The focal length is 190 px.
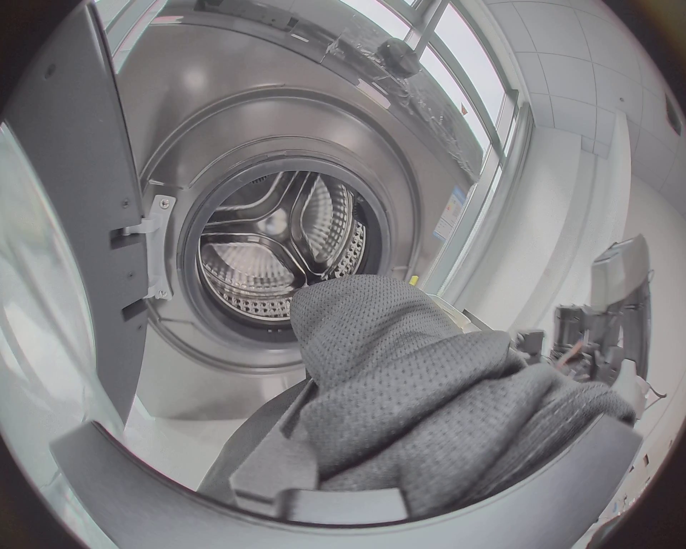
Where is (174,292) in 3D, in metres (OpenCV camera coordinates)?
(-0.217, 0.024, 0.185)

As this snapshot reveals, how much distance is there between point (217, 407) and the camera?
1.027 feet

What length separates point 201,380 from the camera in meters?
0.259

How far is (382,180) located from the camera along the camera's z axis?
0.248 meters

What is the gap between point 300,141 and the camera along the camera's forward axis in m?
0.176

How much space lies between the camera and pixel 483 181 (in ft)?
5.098

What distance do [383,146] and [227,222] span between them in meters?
0.409

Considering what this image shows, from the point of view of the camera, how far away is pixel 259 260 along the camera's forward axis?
511 mm

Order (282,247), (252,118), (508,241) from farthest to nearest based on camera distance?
(508,241), (282,247), (252,118)

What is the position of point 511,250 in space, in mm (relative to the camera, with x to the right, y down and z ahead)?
(1935, -258, 1653)

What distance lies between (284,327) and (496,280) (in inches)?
93.96

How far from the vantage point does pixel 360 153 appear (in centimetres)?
21.4

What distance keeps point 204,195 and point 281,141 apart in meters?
0.100

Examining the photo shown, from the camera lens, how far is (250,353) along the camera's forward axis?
288 millimetres

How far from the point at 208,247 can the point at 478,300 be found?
8.363ft

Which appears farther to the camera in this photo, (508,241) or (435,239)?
(508,241)

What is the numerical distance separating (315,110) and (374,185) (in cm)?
12.5

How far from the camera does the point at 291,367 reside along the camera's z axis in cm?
35.2

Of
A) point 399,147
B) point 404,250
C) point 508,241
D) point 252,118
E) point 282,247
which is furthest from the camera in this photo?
point 508,241

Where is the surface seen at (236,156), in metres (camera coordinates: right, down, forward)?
(-0.111, -0.121, 0.155)

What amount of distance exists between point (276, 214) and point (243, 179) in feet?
1.012

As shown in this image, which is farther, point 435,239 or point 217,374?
point 435,239

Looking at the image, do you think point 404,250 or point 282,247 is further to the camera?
point 282,247
